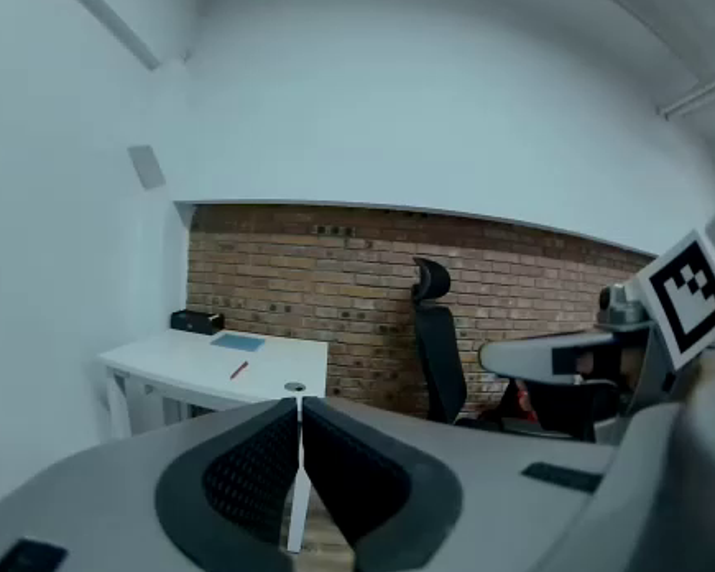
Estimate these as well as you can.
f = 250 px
<question>Pixel x=309, y=326 is how far from the camera?</question>
<answer>Around 122 cm</answer>
<question>Pixel x=83, y=398 nearer to the lens than pixel x=133, y=267? Answer yes or no.</question>
<answer>Yes</answer>
<question>Has pixel x=354, y=125 got more than 60 cm of space between it and the camera? Answer yes or no.</question>
<answer>Yes</answer>
<question>Range to pixel x=249, y=288?</question>
<answer>Around 118 cm</answer>
<question>Tell me the distance between pixel x=332, y=265 and pixel x=249, y=288.</question>
<answer>Around 45 cm</answer>
<question>Find the depth of pixel x=332, y=265.</question>
<answer>Around 122 cm</answer>
